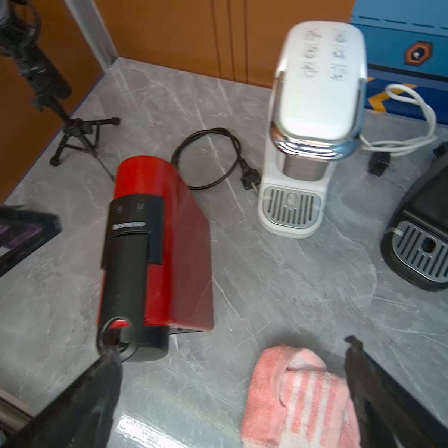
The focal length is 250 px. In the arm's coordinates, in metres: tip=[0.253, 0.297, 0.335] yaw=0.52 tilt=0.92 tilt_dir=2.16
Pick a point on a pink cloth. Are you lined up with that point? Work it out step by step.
Pink cloth: pixel (300, 409)
Spot straight below the gripper: (253, 353)
Gap right in the picture ≈ 0.059 m
Gap up in the picture ≈ -0.058 m
Picture right, in the arm's axes = (cos(yaw), sin(yaw)) = (cos(0.52), sin(0.52)) = (0.868, 0.497)
Picture up, in the arm's axes = (-sin(yaw), cos(yaw)) = (-0.497, 0.868)
Move = gap right × picture right + gap up × picture up = 0.059 × (0.868, 0.497) + (-0.058) × (-0.497, 0.868) = (0.080, -0.021) m
Target = tip + move = (0.253, 0.297) + (0.080, -0.021) = (0.333, 0.276) m
Length of the move = √(0.080² + (-0.021)²) = 0.083 m
Lined up (within 0.02 m)? 0.083 ≥ 0.02, so no
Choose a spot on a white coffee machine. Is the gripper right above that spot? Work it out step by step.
White coffee machine: pixel (315, 109)
Spot straight below the gripper: (253, 353)
Gap right in the picture ≈ 0.076 m
Gap up in the picture ≈ 0.217 m
Picture right, in the arm's axes = (cos(yaw), sin(yaw)) = (cos(0.52), sin(0.52)) = (0.868, 0.497)
Picture up, in the arm's axes = (-sin(yaw), cos(yaw)) = (-0.497, 0.868)
Move = gap right × picture right + gap up × picture up = 0.076 × (0.868, 0.497) + 0.217 × (-0.497, 0.868) = (-0.042, 0.226) m
Target = tip + move = (0.253, 0.297) + (-0.042, 0.226) = (0.211, 0.523) m
Length of the move = √((-0.042)² + 0.226²) = 0.230 m
Lined up (within 0.02 m)? 0.230 ≥ 0.02, so no
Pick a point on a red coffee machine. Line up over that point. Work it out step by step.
Red coffee machine: pixel (156, 296)
Spot straight below the gripper: (253, 353)
Gap right in the picture ≈ -0.090 m
Gap up in the picture ≈ 0.048 m
Picture right, in the arm's axes = (cos(yaw), sin(yaw)) = (cos(0.52), sin(0.52)) = (0.868, 0.497)
Picture up, in the arm's axes = (-sin(yaw), cos(yaw)) = (-0.497, 0.868)
Move = gap right × picture right + gap up × picture up = -0.090 × (0.868, 0.497) + 0.048 × (-0.497, 0.868) = (-0.102, -0.003) m
Target = tip + move = (0.253, 0.297) + (-0.102, -0.003) = (0.151, 0.294) m
Length of the move = √((-0.102)² + (-0.003)²) = 0.102 m
Already lined up (within 0.02 m)? 0.102 ≥ 0.02, so no
